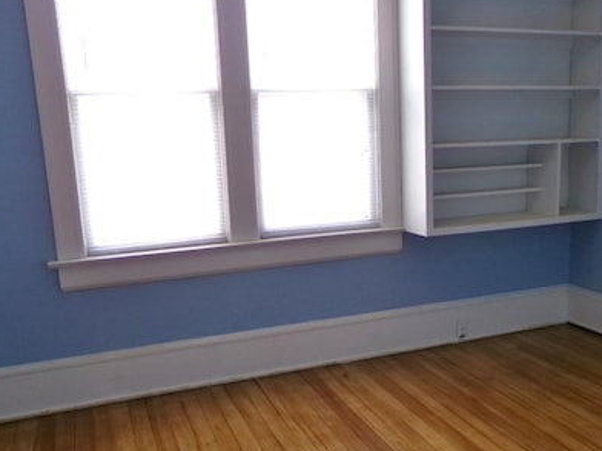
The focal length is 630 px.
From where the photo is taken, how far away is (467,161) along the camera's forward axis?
384 centimetres

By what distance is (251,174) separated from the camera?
3.43 metres

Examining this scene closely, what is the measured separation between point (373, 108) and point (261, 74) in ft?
2.19

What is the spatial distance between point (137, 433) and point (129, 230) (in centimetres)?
101

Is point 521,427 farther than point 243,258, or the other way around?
point 243,258

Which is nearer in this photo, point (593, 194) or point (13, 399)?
point (13, 399)

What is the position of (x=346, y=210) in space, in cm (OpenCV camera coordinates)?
(27, -8, 367)

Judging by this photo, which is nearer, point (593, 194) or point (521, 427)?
point (521, 427)

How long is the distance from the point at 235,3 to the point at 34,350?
6.56ft

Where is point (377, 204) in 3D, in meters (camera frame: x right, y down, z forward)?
(0.45, -0.12, 3.72)

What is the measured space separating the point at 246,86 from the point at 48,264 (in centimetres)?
132

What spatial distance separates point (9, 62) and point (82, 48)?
0.32 m

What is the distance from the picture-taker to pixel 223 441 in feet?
9.35

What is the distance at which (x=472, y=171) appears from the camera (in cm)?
372

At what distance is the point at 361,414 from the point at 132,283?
1.35 meters

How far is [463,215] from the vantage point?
12.8ft

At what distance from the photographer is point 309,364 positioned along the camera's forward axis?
3.68m

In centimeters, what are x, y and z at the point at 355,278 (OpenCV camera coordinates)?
(33, 32, 374)

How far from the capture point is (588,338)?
152 inches

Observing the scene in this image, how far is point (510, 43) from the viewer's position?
382 cm

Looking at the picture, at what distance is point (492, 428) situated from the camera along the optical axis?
2.77 m
